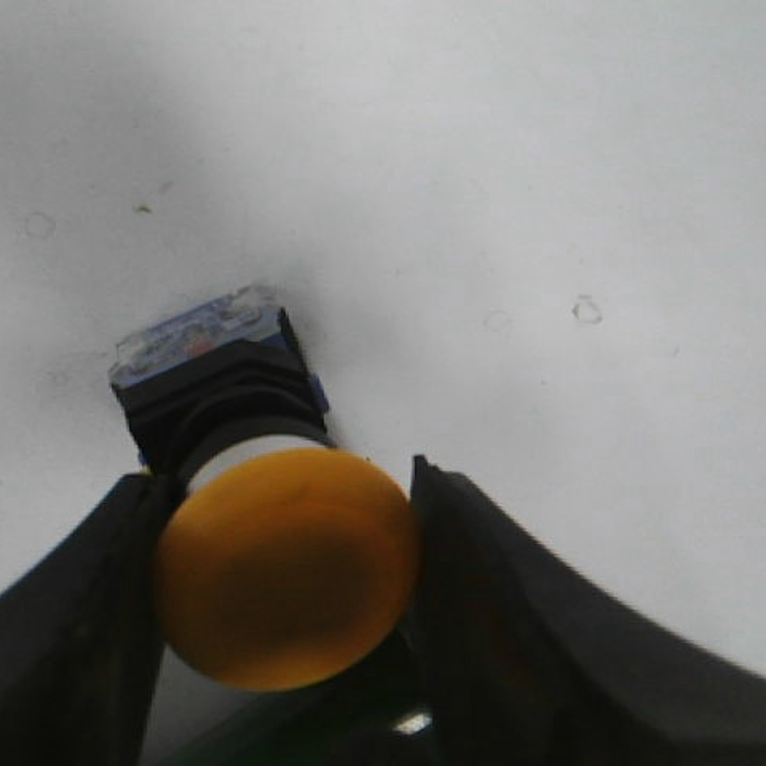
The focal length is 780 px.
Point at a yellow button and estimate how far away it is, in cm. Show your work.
Position in the image: (288, 562)
Edges: (155, 568), (417, 568)
Span in pixels = 417 − 155 = 262 px
Physical span ≈ 3.7 cm
Depth = focal length × physical span ÷ span in pixels = 780 × 3.7 ÷ 262 = 11.0 cm
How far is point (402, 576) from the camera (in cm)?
11.1
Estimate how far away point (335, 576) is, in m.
0.107
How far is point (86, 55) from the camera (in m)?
0.147
